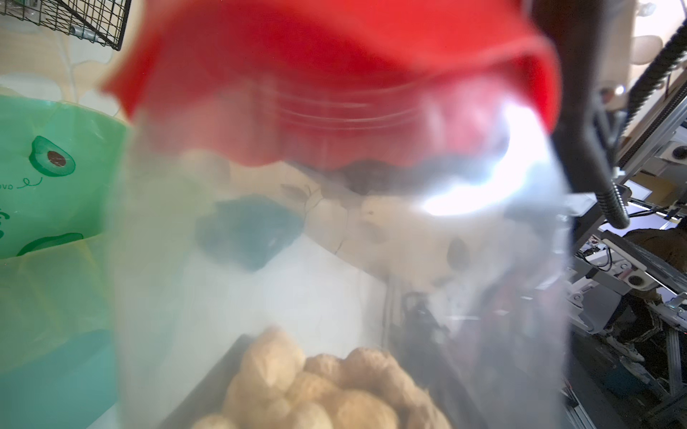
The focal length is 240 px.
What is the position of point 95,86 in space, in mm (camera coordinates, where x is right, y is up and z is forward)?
(-484, 234, 468)

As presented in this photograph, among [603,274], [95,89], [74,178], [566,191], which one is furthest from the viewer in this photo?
[603,274]

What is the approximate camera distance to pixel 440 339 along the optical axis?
26.9 cm

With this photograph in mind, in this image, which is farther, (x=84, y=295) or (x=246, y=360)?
(x=84, y=295)

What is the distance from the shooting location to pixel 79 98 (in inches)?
17.78

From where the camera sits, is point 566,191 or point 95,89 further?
point 95,89

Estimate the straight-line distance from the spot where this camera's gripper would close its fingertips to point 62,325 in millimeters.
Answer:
175

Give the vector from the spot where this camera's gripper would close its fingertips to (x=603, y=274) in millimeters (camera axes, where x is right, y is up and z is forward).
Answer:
(671, -95, 519)

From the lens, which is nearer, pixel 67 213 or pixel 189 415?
pixel 189 415

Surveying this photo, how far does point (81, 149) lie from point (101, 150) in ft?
0.064

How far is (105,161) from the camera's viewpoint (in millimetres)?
289

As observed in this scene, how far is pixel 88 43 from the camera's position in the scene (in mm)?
436

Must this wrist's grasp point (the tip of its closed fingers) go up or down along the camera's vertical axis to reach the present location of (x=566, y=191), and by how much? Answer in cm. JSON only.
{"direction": "up", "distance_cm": 5.8}

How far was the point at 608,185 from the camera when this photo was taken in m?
0.079

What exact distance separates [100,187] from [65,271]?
0.232 metres

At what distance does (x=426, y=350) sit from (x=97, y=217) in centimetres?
43.9

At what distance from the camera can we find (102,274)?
151 mm

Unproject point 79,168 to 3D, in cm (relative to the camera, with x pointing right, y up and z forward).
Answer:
(-31.4, 5.1, 28.6)

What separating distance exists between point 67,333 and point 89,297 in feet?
0.073

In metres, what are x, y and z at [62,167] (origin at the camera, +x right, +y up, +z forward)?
(-0.322, 0.050, 0.275)

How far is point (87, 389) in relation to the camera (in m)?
0.218

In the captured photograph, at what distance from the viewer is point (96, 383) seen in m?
0.225

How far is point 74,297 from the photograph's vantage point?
14.4cm

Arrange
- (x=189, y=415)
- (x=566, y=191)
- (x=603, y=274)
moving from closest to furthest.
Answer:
(x=189, y=415)
(x=566, y=191)
(x=603, y=274)

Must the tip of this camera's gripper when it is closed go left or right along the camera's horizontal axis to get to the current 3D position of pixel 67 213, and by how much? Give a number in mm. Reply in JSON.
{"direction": "left", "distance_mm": 341}

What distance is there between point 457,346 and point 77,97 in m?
0.750

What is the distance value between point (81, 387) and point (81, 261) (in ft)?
0.507
